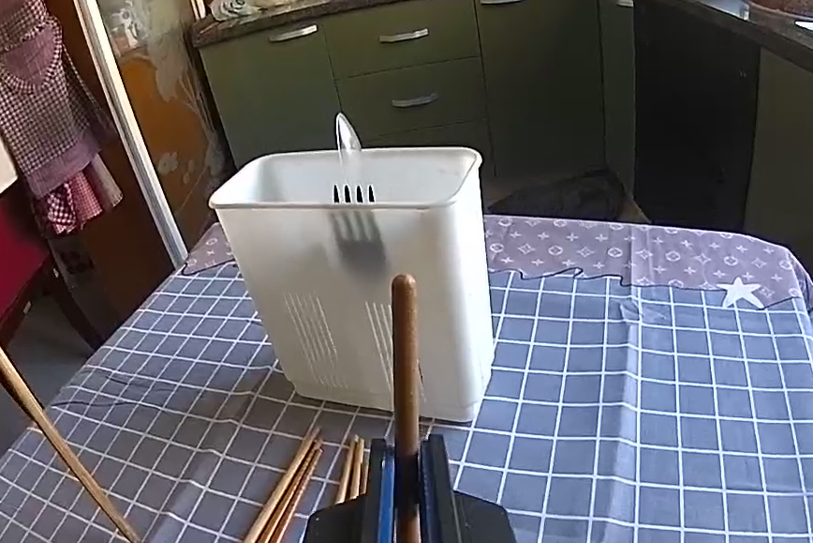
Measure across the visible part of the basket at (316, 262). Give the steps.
True size ~ 15.6 cm
Opposite edges: (345, 158), (359, 405)
Size in the image = sqrt((359 - 345)**2 + (405 - 158)**2) = 247 px
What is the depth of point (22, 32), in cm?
97.3
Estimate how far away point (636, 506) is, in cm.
28.4
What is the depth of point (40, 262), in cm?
139.9
